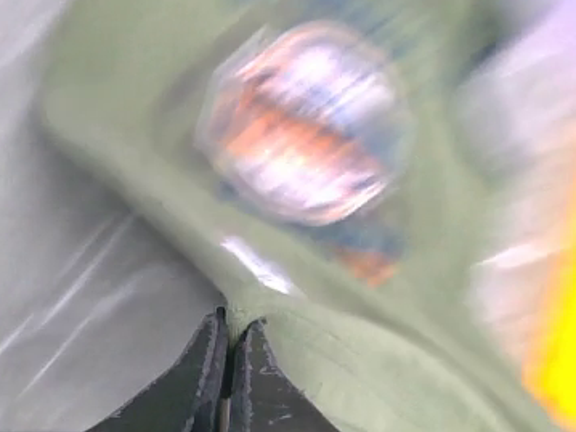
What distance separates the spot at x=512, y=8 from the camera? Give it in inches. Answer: 26.1 inches.
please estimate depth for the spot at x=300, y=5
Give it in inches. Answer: 19.4 inches.
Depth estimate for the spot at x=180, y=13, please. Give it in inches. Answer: 17.1 inches.
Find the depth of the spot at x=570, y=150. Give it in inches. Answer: 29.4 inches.
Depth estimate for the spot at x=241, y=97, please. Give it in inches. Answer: 18.0 inches.
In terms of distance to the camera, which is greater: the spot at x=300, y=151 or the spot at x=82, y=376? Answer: The spot at x=300, y=151.
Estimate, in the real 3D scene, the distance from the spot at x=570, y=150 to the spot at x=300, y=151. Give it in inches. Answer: 16.4 inches.
